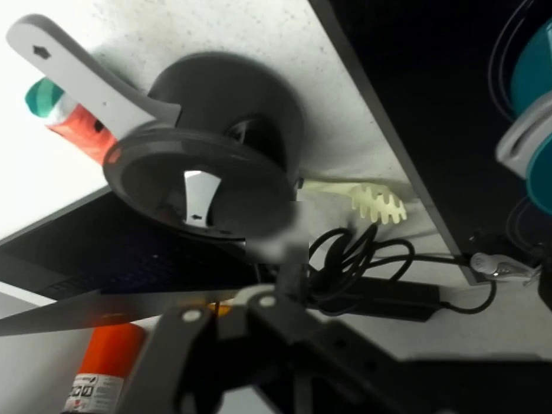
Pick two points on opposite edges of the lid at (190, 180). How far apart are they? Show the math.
Actual size: about 10.7 cm
Endpoints: (105, 160), (292, 205)
Size in pixels = sqrt((292 - 105)^2 + (205 - 160)^2) = 192 px
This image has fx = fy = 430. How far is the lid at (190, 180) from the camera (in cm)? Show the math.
Distance = focal length * actual size / size in pixels = 430 * 10.7 / 192 = 24.0 cm
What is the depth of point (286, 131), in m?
0.282
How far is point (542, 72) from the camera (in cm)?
22.2
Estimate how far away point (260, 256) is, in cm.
52.2
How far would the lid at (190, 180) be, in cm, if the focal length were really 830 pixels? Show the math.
Distance = focal length * actual size / size in pixels = 830 * 10.7 / 192 = 46.3 cm
